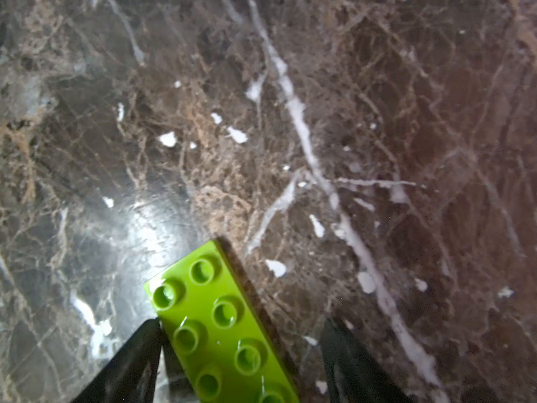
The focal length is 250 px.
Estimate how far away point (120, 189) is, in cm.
10.8
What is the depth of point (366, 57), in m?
0.11
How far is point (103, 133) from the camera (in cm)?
11.1
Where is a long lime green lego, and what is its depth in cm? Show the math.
Pixel: (219, 339)
Edge pixels: (179, 359), (259, 319)
Span in pixels = √((259 − 179)² + (359 − 319)²) = 89 px
Physical span ≈ 3.2 cm
Distance = focal length × physical span ÷ span in pixels = 250 × 3.2 ÷ 89 = 9.0 cm
